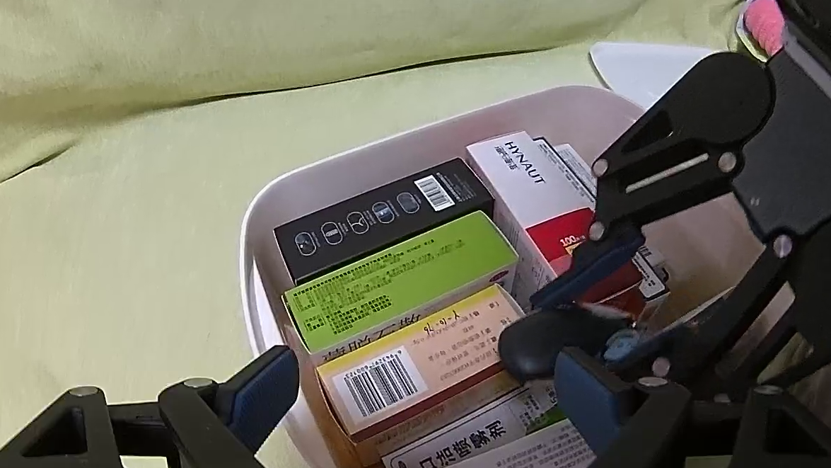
How far is the light green cover near (385, 286) from where the picture was taken in inches? Tell me briefly. Answer: Maybe 10.6 in.
I'm curious how long the light green cover near (385, 286) is. I need it in inches. Tell me briefly. Answer: Probably 4.7 in.
